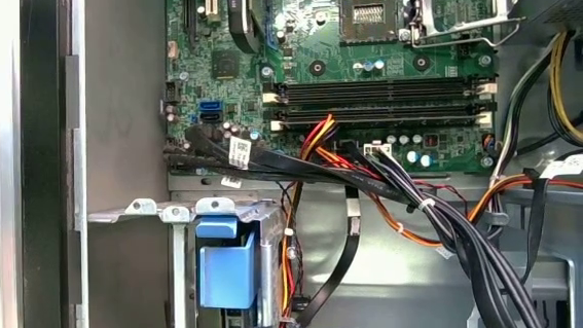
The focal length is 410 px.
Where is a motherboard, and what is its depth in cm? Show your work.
Pixel: (293, 20)
Edges: (168, 48), (493, 48)
Size in the image = 493 - 168 = 325 px
Actual size ≈ 24.1 cm
Distance from the camera = focal length · actual size / size in the image = 410 · 24.1 / 325 = 30.4 cm
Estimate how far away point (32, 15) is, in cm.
17.2
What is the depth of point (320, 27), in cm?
30.8
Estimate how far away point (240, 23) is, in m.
0.249
